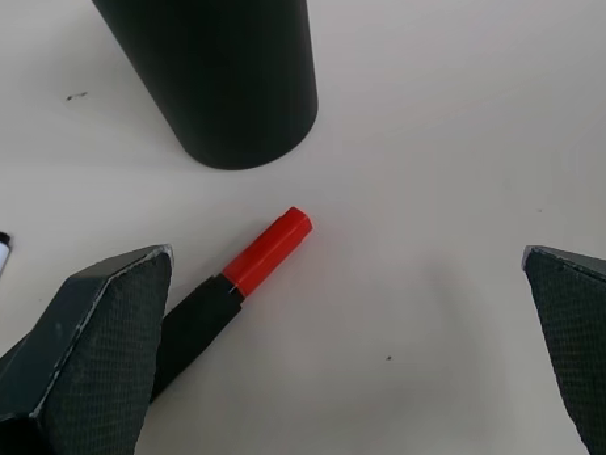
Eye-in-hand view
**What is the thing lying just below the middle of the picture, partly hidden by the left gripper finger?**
It is a black marker with a red cap.

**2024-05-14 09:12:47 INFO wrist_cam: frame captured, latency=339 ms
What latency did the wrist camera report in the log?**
339 ms

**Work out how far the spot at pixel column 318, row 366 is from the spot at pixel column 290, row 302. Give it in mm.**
Approximately 23 millimetres

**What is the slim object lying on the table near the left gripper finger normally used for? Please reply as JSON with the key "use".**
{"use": "writing or drawing"}

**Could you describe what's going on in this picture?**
Two dark, textured gripper fingers reach in over a pale tabletop. A black marker with a red cap lies near the left finger, and a dark cylindrical object stands at the top. A bit of a white object with a black tip shows at the left edge, and there are a few small dark specks on the table.

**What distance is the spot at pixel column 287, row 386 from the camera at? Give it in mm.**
Approximately 143 millimetres

